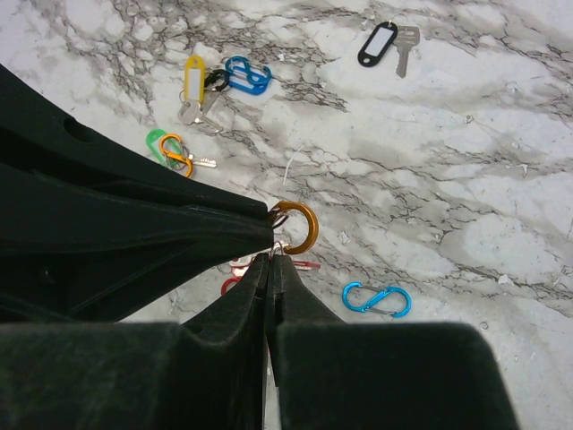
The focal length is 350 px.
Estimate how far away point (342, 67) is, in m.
0.33
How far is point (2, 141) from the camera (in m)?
0.08
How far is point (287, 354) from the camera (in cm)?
3.3
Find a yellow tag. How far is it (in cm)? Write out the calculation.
Position in the image: (193, 89)
Opposite edges: (193, 99), (195, 55)
Size in the image = √((195 − 193)² + (99 − 55)²) = 44 px
Actual size ≈ 4.2 cm
Depth = focal length × actual size / size in the image = 350 × 4.2 / 44 = 33.4 cm
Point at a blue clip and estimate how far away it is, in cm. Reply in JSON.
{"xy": [382, 293], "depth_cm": 27.1}
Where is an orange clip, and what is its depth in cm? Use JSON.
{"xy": [174, 156], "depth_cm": 33.7}
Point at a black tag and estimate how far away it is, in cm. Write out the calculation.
Position in the image: (385, 33)
Opposite edges: (362, 66), (392, 23)
Size in the image = √((392 − 362)² + (66 − 23)²) = 52 px
Actual size ≈ 4.9 cm
Depth = focal length × actual size / size in the image = 350 × 4.9 / 52 = 33.0 cm
